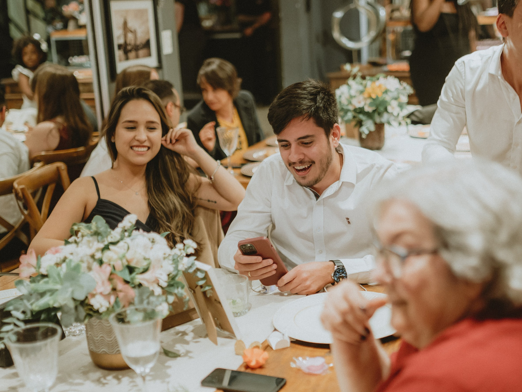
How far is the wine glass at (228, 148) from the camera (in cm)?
376.3
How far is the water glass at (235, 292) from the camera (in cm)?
211.1
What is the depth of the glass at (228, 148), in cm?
376.3
